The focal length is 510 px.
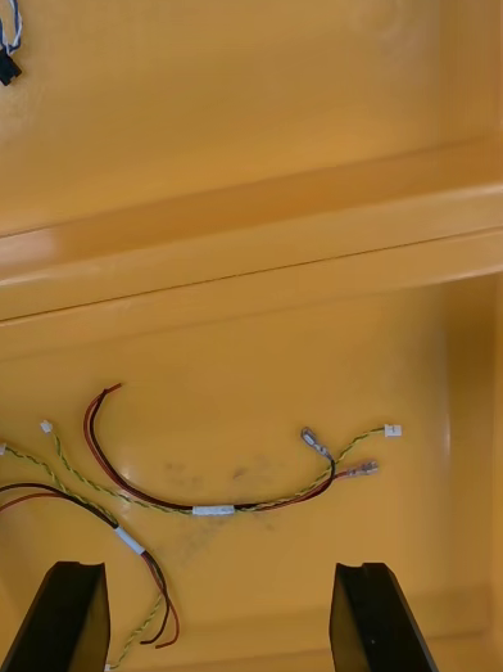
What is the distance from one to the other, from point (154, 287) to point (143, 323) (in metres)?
0.014

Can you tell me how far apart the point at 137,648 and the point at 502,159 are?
1.153 feet

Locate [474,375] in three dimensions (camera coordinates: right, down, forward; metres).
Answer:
(0.112, 0.020, 0.260)

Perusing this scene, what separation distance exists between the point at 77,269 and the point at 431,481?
22.3 cm

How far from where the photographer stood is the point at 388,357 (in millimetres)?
254

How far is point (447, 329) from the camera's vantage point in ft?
0.817

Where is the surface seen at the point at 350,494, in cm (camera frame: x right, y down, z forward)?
(5.5, 8.8, 28.7)

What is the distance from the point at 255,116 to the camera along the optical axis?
206 mm

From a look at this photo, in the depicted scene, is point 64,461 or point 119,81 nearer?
point 119,81

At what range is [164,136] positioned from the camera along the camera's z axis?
20.7 cm

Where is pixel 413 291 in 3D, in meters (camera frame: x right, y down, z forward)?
(0.075, -0.021, 0.240)

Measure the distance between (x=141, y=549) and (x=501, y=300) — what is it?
237 millimetres

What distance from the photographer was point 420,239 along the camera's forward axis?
0.165 metres

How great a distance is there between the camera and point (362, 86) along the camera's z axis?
204 mm

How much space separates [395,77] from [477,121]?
4.0 centimetres

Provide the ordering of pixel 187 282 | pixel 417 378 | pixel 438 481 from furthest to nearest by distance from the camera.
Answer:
pixel 438 481
pixel 417 378
pixel 187 282

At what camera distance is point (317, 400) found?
0.857 feet

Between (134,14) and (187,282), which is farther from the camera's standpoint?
(134,14)

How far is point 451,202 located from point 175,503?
0.696 feet

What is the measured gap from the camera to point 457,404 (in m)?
0.267

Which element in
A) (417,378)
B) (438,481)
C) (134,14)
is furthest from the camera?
(438,481)

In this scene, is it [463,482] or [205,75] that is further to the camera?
[463,482]

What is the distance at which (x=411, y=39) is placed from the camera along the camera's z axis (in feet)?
0.651
